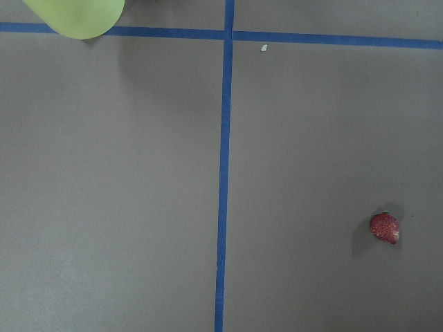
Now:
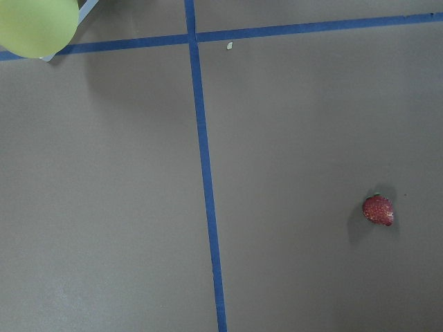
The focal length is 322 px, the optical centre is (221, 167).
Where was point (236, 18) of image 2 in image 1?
[274, 21]
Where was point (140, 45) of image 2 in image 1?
[176, 35]
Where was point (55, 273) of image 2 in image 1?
[65, 246]
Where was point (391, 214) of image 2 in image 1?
[397, 233]
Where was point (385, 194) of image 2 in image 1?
[394, 213]
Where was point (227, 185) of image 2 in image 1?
[242, 184]
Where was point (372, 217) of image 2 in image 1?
[378, 234]
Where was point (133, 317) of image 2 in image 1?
[135, 298]
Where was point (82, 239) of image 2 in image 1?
[95, 218]
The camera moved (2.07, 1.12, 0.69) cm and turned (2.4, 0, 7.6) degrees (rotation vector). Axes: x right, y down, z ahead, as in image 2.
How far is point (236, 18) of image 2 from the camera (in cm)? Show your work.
Match in image 1: (274, 21)
Lens distortion: small
With the camera's turn undone = (274, 21) rotated by (-2.4, 0, -7.6) degrees = (255, 31)
Shift in x = 255 − 236 = 19 px
Pixels from centre = 255 − 221 = 34 px
Depth = (focal length × move right − pixels from centre × move ahead) / shift = (322 × 2.07 − 34 × 0.69) / 19 = (666.54 − 23.46) / 19 = 643.08 / 19 = 33.8 cm
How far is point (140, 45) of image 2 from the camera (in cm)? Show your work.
Match in image 1: (176, 35)
Lens distortion: small
With the camera's turn undone = (176, 35) rotated by (-2.4, 0, -7.6) degrees = (161, 57)
Shift in x = 161 − 140 = 21 px
Pixels from centre = 161 − 221 = -60 px
Depth = (focal length × move right − pixels from centre × move ahead) / shift = (322 × 2.07 − (-60) × 0.69) / 21 = (666.54 − (-41.4)) / 21 = 707.94 / 21 = 33.7 cm
